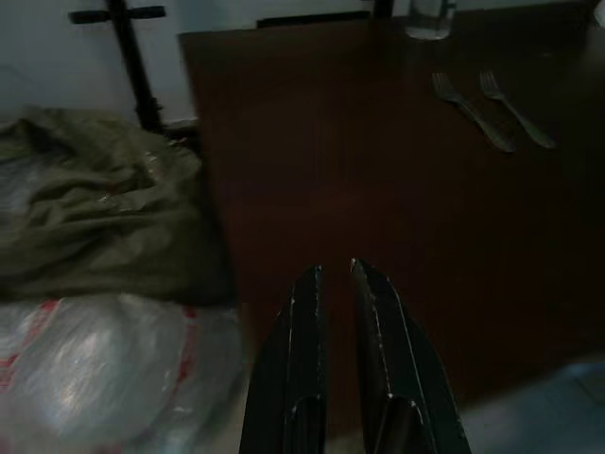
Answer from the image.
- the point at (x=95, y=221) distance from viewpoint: 73 centimeters
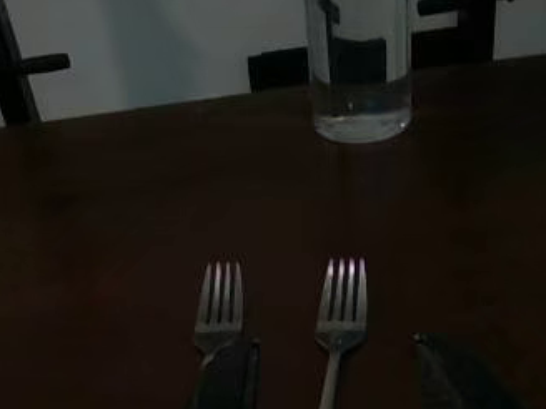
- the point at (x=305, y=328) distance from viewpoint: 33 centimeters
